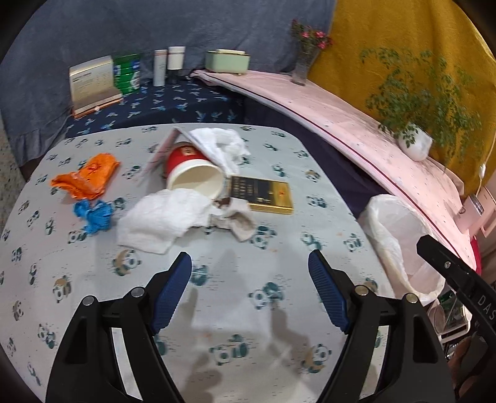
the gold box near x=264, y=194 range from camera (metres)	0.272
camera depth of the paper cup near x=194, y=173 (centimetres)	21.8
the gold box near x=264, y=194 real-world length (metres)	0.090
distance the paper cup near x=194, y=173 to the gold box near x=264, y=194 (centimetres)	10.5
